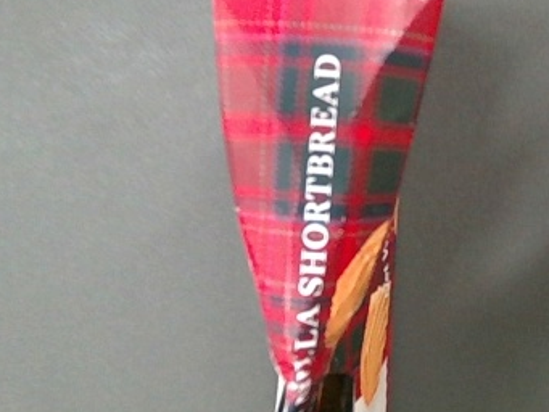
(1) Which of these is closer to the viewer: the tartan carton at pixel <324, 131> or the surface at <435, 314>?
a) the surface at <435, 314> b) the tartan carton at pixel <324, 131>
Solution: b) the tartan carton at pixel <324, 131>
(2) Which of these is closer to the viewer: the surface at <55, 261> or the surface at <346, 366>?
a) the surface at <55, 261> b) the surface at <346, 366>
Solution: b) the surface at <346, 366>
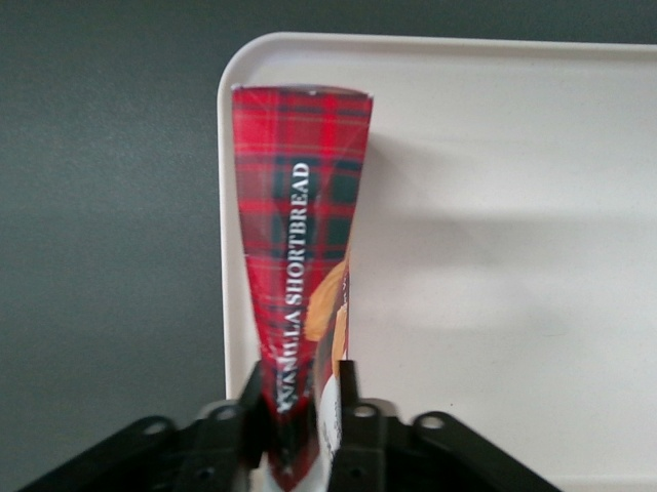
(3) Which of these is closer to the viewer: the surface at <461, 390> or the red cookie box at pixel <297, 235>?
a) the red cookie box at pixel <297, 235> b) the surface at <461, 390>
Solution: a) the red cookie box at pixel <297, 235>
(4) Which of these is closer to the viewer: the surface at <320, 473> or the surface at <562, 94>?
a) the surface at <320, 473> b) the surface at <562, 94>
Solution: a) the surface at <320, 473>
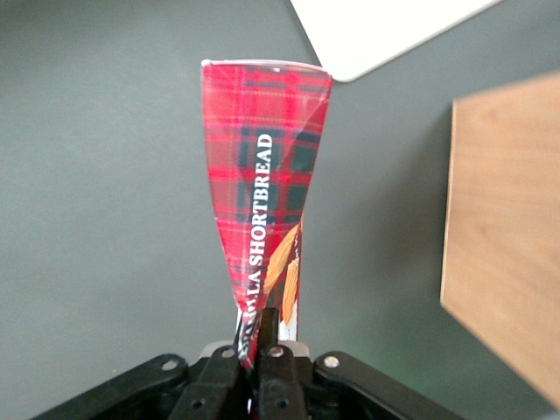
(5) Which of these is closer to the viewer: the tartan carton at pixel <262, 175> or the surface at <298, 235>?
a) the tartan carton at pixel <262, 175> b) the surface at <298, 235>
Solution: a) the tartan carton at pixel <262, 175>
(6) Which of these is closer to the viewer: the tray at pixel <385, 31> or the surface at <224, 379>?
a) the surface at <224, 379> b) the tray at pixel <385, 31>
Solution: a) the surface at <224, 379>
